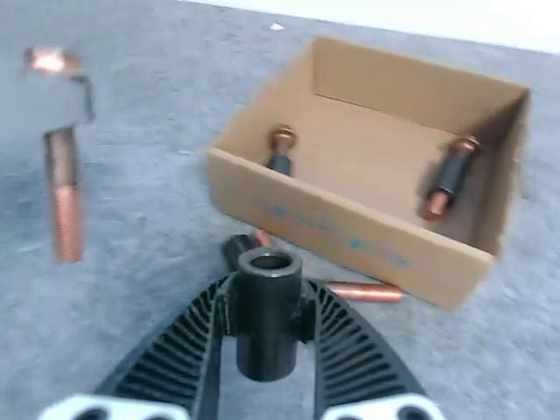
The black sleeve at <265, 315> is at a depth of 110 mm.
For the spot at pixel <360, 104> versus the spot at pixel <523, 288>, the deeper object is the spot at pixel <360, 104>.
From the viewpoint of this photo, the spot at pixel <58, 283> is 223 mm away.
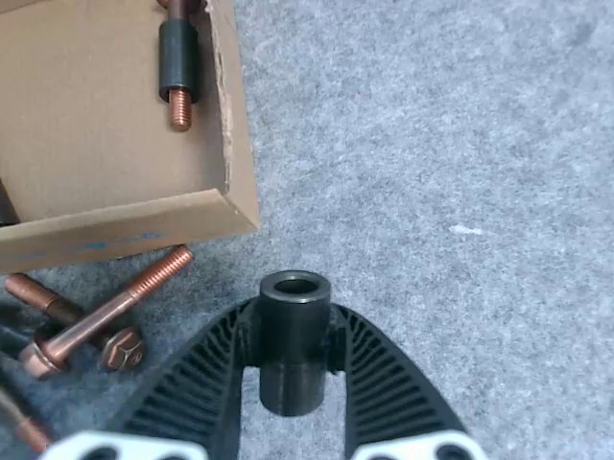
The black sleeve at <293, 368> is at a depth of 113 mm.
For the spot at pixel <277, 307> versus the spot at pixel <11, 190>, the deeper object is the spot at pixel <11, 190>.
From the viewpoint of this photo, the spot at pixel <507, 310> is 173 mm away.
